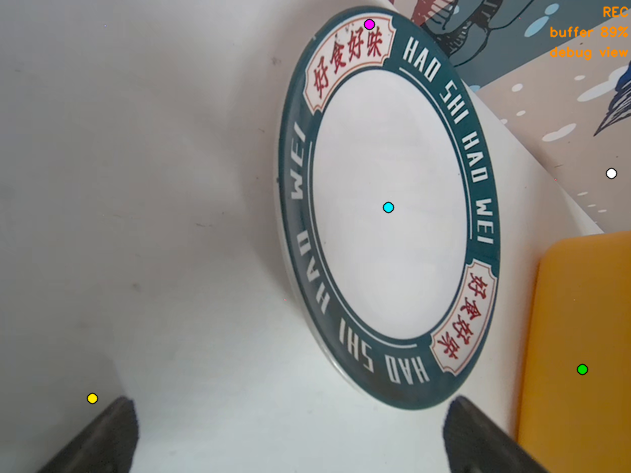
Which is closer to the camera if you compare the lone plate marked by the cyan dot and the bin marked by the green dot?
lone plate
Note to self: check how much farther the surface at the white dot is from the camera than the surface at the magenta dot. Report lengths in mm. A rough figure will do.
258
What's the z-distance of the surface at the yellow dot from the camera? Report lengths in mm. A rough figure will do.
89
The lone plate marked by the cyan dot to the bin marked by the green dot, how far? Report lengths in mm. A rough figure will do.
187
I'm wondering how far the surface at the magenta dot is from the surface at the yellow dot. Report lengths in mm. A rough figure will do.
174
